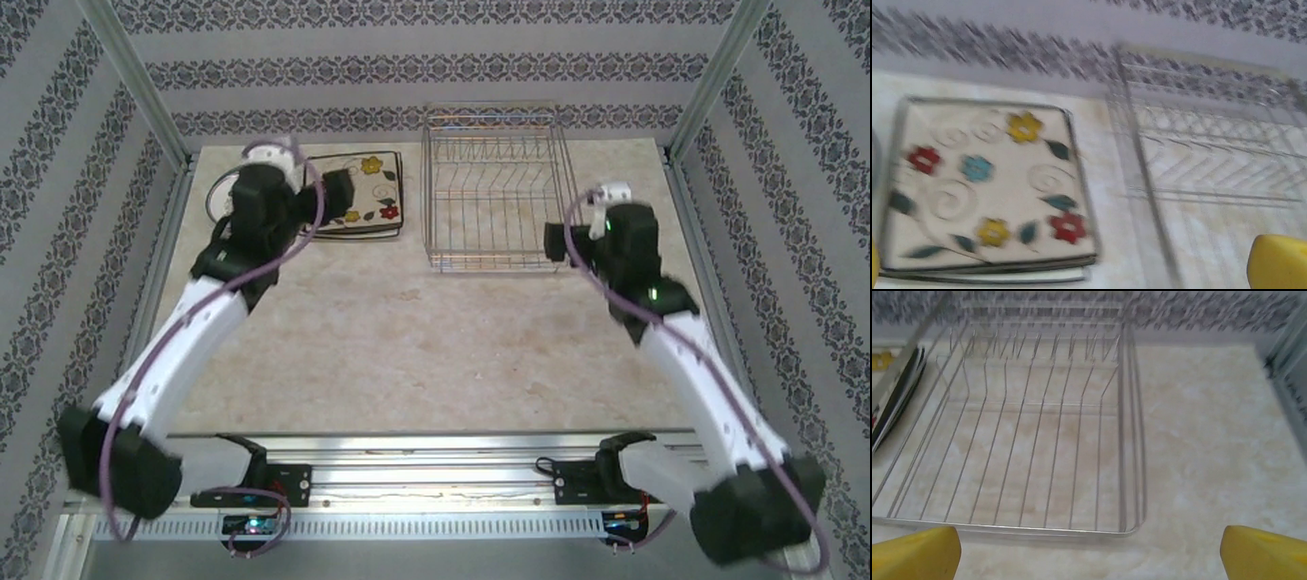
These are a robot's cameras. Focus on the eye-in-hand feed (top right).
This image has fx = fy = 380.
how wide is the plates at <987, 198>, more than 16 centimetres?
Yes.
